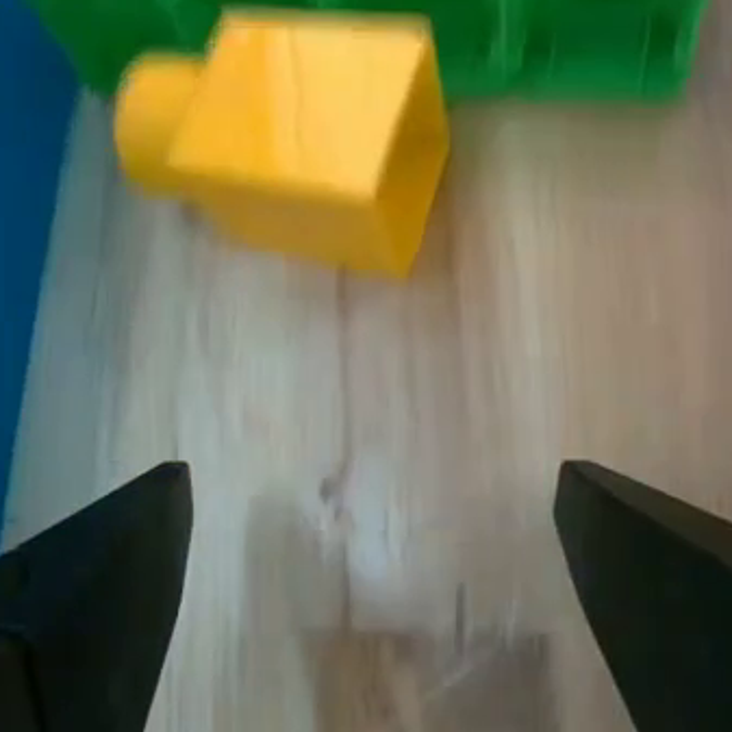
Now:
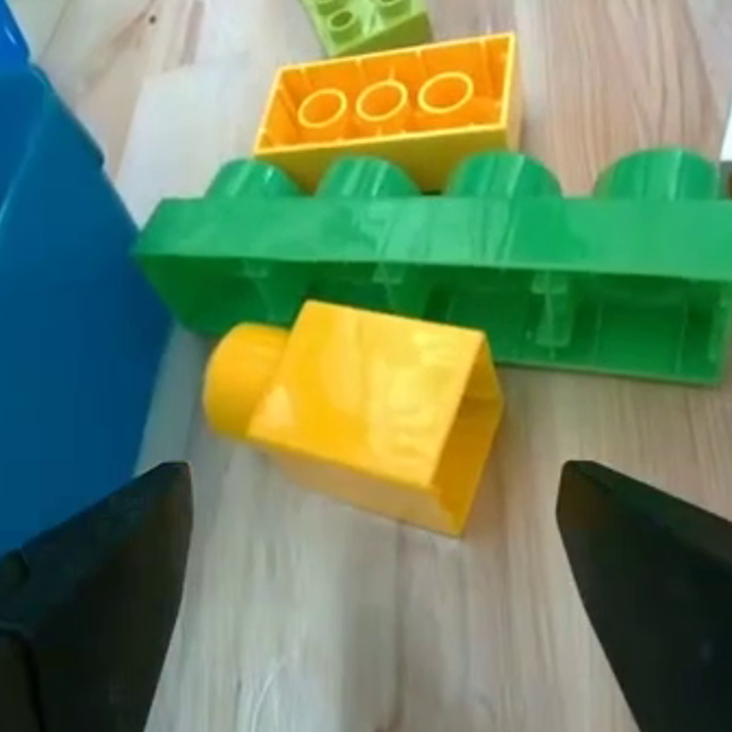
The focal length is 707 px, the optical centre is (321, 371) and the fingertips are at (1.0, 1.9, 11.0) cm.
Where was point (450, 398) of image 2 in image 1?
[393, 115]
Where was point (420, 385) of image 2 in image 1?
[359, 100]
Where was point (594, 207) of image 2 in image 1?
out of view
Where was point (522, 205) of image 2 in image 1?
out of view
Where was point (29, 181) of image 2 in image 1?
out of view
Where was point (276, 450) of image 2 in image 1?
[200, 189]
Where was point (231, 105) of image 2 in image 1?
out of view
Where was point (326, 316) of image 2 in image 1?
[250, 30]
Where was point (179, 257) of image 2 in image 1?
out of view
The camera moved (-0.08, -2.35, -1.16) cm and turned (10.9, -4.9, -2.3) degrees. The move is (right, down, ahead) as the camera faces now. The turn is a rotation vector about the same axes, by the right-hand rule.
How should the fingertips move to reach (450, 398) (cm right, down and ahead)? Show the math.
Match in image 1: (393, 115)
Lens distortion: small
With the camera's turn undone = (393, 115) rotated by (-10.9, 4.9, 2.3) degrees = (457, 261)
Disparity in y = 261 - 398 = -137 px
Pixels from centre = 261 - 371 = -110 px
Depth = (focal length · move down - pixels from centre · move ahead) / disparity = (707 · (-2.35) - (-110) · (-1.16)) / (-137) = (-1661.45 - 127.6) / (-137) = -1789.05 / (-137) = 13.1 cm
Right of the camera = (x - centre x) · depth / focal length = (450 - 321) · 13.1 / 707 = 2.4 cm
Down from the camera = (y - centre y) · depth / focal length = (398 - 371) · 13.1 / 707 = 0.5 cm
From the fingertips = (right, down, depth) - fingertips = (2.4, 0.5, 13.1) - (1.0, 1.9, 11.0) = (1.4, -1.4, 2.1) cm
Is that point where the fingertips would close? no
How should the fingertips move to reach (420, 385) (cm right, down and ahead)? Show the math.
Match in image 1: (359, 100)
Lens distortion: small
With the camera's turn undone = (359, 100) rotated by (-10.9, 4.9, 2.3) degrees = (424, 247)
Disparity in y = 247 - 385 = -138 px
Pixels from centre = 247 - 371 = -124 px
Depth = (focal length · move down - pixels from centre · move ahead) / disparity = (707 · (-2.35) - (-124) · (-1.16)) / (-138) = (-1661.45 - 143.84) / (-138) = -1805.29 / (-138) = 13.1 cm
Right of the camera = (x - centre x) · depth / focal length = (420 - 321) · 13.1 / 707 = 1.8 cm
Down from the camera = (y - centre y) · depth / focal length = (385 - 371) · 13.1 / 707 = 0.3 cm
From the fingertips = (right, down, depth) - fingertips = (1.8, 0.3, 13.1) - (1.0, 1.9, 11.0) = (0.8, -1.6, 2.1) cm
Is that point where the fingertips would close? no
